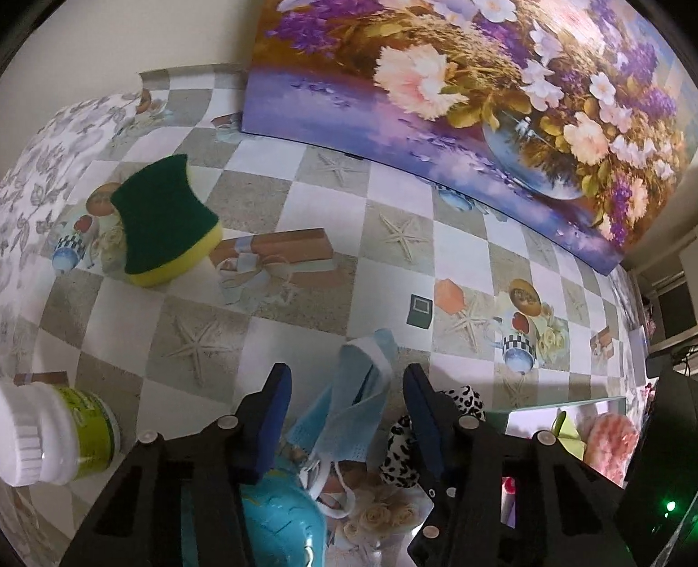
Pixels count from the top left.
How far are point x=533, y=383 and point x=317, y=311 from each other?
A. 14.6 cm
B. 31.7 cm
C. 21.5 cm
C
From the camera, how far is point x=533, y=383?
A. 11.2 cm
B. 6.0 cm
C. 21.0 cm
C
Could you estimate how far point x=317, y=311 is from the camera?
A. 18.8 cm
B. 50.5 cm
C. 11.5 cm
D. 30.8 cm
A
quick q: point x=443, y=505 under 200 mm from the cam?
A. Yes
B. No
A
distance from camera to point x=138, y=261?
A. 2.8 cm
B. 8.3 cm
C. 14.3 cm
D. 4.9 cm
C
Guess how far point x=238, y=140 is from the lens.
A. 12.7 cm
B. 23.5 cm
B
